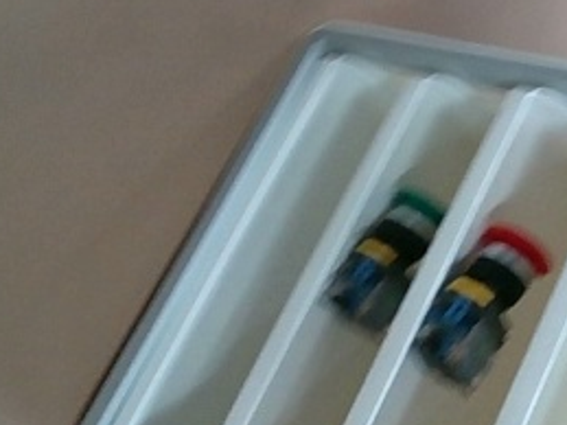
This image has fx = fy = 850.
Operator: Which lies at a shorter distance from the camera: point <93, 5> or point <285, 231>?
[a] point <93, 5>
[b] point <285, 231>
Robot: [a]
Operator: Which lies at a shorter distance from the camera: point <528, 222> or point <259, 27>?
[a] point <259, 27>
[b] point <528, 222>
Robot: [b]
Operator: Estimate the camera's range to point <171, 217>.
[a] 325 mm
[b] 223 mm
[c] 153 mm
[d] 474 mm
Robot: [d]
